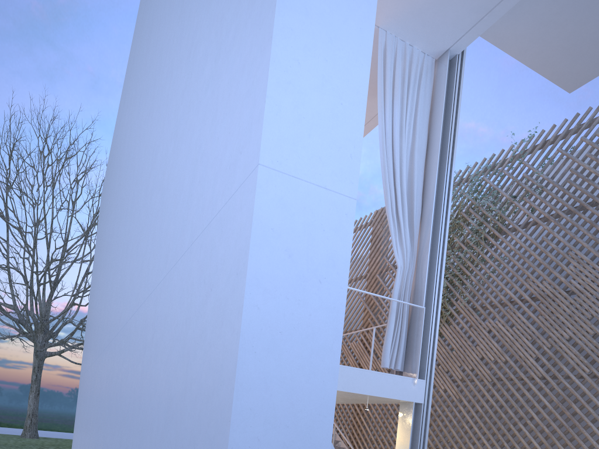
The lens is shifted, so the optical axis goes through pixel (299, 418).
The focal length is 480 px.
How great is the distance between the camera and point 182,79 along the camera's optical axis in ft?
5.16

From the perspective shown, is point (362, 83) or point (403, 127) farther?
point (403, 127)

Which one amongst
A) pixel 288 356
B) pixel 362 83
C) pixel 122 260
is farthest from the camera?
pixel 122 260

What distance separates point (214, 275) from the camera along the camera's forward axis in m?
0.96

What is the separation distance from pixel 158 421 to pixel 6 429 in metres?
16.1

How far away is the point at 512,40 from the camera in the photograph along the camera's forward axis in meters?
3.52

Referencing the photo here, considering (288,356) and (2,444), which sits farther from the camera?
(2,444)

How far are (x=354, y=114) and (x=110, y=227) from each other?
13.8 feet

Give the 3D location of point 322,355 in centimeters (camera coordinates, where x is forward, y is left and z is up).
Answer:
(85, -4, 11)

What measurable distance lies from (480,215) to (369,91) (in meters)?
2.04

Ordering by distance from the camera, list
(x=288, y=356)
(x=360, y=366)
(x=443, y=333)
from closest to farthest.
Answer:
(x=288, y=356), (x=443, y=333), (x=360, y=366)

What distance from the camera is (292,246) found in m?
0.82

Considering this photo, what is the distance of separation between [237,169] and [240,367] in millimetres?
398

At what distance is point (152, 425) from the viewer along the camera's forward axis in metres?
1.40

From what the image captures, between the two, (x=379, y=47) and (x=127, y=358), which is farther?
(x=379, y=47)

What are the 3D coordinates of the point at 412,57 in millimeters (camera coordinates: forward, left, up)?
(3392, -794, 2541)

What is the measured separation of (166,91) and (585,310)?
12.4 feet

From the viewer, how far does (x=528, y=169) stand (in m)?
4.85

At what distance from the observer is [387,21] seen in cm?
322

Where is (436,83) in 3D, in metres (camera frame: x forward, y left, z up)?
(3.47, -0.99, 2.41)

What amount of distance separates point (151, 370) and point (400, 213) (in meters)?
2.52

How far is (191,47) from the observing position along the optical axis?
4.88 ft

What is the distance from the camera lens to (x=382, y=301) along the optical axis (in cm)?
641
